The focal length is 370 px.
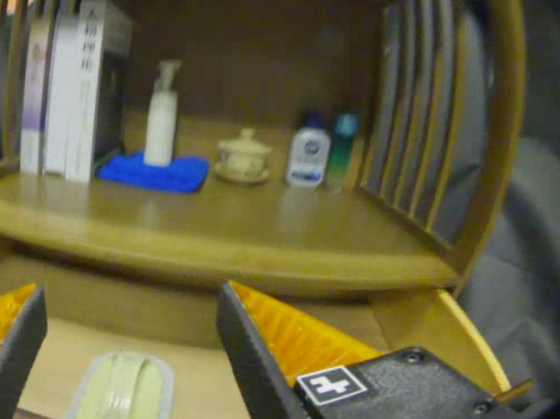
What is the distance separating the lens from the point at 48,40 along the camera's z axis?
341 mm

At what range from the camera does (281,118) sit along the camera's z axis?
0.60m

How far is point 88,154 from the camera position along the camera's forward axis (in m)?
0.41

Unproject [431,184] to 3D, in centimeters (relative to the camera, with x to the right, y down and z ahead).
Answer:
(19.3, -2.4, 42.5)

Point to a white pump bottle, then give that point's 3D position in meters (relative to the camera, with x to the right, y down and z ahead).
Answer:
(162, 119), at (-0.176, -0.158, 0.516)

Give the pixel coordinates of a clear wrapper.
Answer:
[121, 395]

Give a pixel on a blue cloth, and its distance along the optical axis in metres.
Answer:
(155, 173), 0.459 metres

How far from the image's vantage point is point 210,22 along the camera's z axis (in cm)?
51.9

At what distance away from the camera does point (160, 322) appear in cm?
36.6

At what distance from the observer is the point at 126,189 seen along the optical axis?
427 mm

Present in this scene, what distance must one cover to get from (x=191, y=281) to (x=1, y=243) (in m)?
0.25

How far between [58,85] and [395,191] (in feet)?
1.61

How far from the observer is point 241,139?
1.834 feet

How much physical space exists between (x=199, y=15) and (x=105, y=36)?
205 mm

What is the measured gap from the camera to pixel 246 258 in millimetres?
317

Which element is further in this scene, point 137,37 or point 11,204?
point 137,37

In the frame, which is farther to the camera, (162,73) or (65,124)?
(162,73)

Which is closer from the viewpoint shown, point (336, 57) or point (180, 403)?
point (180, 403)

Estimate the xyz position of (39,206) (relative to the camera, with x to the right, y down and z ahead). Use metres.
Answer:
(-0.242, 0.004, 0.314)

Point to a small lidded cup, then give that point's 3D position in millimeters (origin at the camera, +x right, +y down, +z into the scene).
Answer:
[243, 158], at (-53, -86, 533)

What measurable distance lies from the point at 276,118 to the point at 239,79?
0.10 meters
